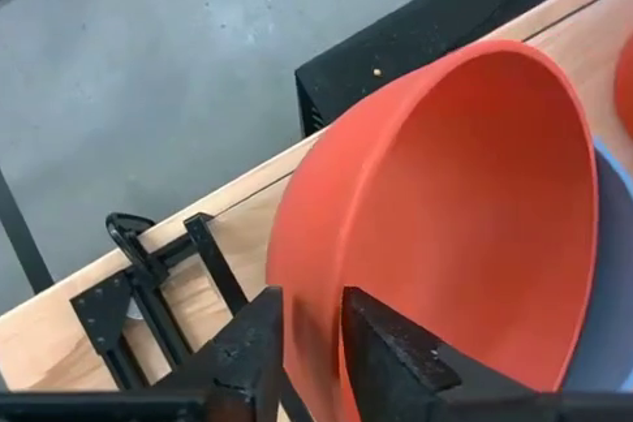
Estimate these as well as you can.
> From the camera, how far is the blue bowl at column 623, row 292?
18.3 cm
> I need to center on the blue bowl at column 623, row 292. Shift left or right?
right
